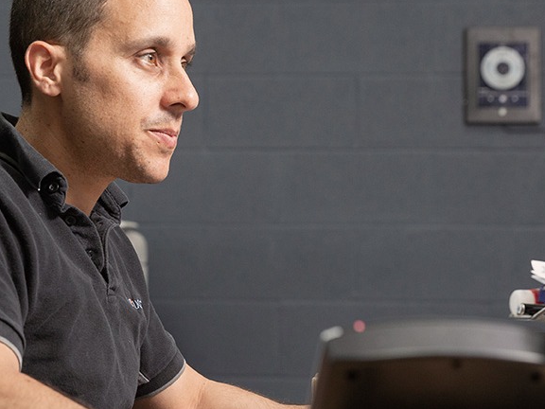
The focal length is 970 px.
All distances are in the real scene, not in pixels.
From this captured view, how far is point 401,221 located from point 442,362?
222cm

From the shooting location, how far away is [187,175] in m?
2.68

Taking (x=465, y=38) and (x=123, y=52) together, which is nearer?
(x=123, y=52)

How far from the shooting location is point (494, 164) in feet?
8.71

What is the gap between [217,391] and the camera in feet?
4.96

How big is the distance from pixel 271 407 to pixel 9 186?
1.78ft

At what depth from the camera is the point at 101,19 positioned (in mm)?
1385

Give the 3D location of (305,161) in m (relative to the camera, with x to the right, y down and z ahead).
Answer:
(0.09, -0.12, 2.69)

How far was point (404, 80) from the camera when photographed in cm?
268

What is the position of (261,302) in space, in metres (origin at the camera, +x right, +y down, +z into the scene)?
(-0.03, 0.27, 2.70)

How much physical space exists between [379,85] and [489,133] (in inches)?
12.9

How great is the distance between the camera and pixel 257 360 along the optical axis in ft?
8.86

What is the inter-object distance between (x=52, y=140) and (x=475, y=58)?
156 centimetres

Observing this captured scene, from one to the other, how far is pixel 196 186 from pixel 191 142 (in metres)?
0.12

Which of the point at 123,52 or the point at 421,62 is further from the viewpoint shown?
the point at 421,62

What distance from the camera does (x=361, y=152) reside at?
2.68 meters

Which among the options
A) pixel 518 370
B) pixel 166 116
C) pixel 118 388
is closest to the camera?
pixel 518 370

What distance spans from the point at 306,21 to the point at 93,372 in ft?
5.68

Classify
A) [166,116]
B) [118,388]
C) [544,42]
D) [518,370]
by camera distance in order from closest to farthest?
[518,370] → [118,388] → [166,116] → [544,42]

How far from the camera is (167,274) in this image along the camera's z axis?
8.82 feet

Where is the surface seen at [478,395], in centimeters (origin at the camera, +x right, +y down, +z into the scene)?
(10, 10, 49)

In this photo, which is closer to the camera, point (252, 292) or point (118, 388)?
point (118, 388)

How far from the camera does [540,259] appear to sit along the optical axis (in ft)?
8.69
